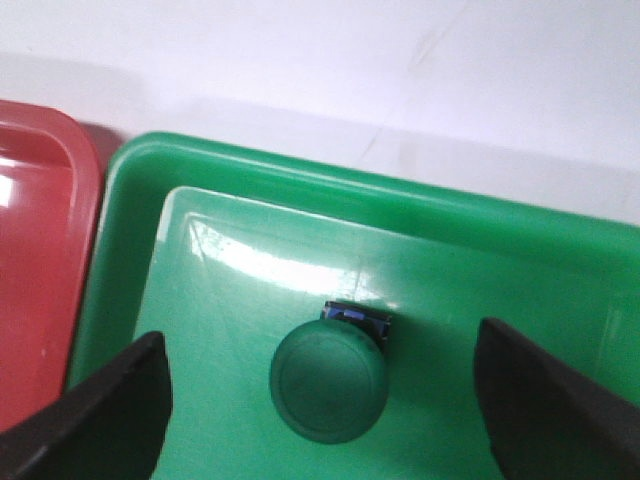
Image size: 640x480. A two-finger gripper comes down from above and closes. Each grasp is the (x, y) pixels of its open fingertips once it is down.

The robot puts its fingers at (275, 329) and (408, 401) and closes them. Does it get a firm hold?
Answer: Yes

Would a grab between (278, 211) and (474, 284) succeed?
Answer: No

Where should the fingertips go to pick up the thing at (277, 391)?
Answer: [[275, 313], [409, 420]]

